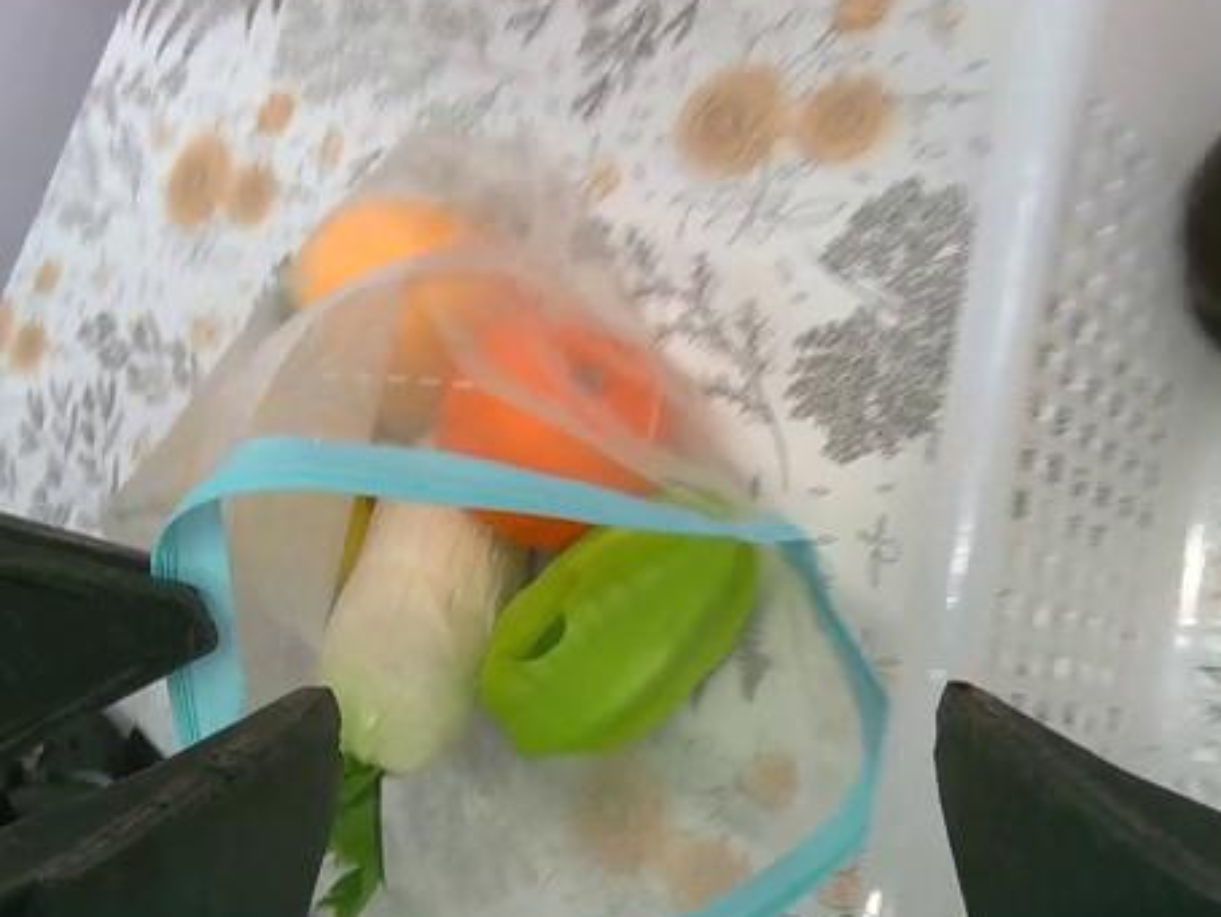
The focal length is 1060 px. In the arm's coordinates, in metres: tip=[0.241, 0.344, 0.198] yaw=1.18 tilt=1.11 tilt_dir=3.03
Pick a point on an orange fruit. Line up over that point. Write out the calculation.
Orange fruit: at (587, 377)
Where the gripper would land: (948, 734)
Gap right in the picture ≈ -0.089 m
Gap up in the picture ≈ 0.106 m
Picture right, in the arm's axes = (cos(yaw), sin(yaw)) = (cos(1.18), sin(1.18)) = (0.381, 0.925)
Picture up, in the arm's axes = (-sin(yaw), cos(yaw)) = (-0.925, 0.381)
Move = gap right × picture right + gap up × picture up = -0.089 × (0.381, 0.925) + 0.106 × (-0.925, 0.381) = (-0.132, -0.042) m
Target = tip + move = (0.241, 0.344) + (-0.132, -0.042) = (0.109, 0.302) m
Distance to move = √((-0.132)² + (-0.042)²) = 0.139 m
Lined up to begin with (within 0.02 m)? 0.139 ≥ 0.02, so no
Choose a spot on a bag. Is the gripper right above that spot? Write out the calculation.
Bag: at (445, 498)
Where the gripper would land: (948, 734)
Gap right in the picture ≈ -0.039 m
Gap up in the picture ≈ 0.037 m
Picture right, in the arm's axes = (cos(yaw), sin(yaw)) = (cos(1.18), sin(1.18)) = (0.381, 0.925)
Picture up, in the arm's axes = (-sin(yaw), cos(yaw)) = (-0.925, 0.381)
Move = gap right × picture right + gap up × picture up = -0.039 × (0.381, 0.925) + 0.037 × (-0.925, 0.381) = (-0.049, -0.022) m
Target = tip + move = (0.241, 0.344) + (-0.049, -0.022) = (0.192, 0.322) m
Distance to move = √((-0.049)² + (-0.022)²) = 0.054 m
Lined up (within 0.02 m)? 0.054 ≥ 0.02, so no
